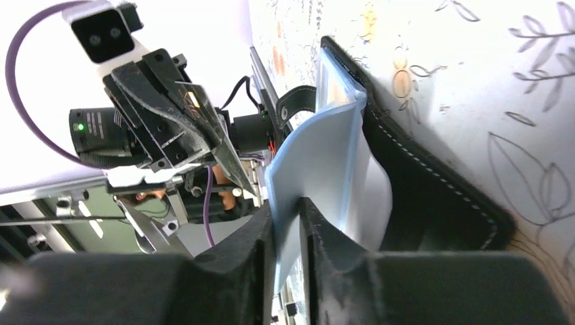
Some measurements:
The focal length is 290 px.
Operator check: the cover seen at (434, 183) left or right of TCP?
right
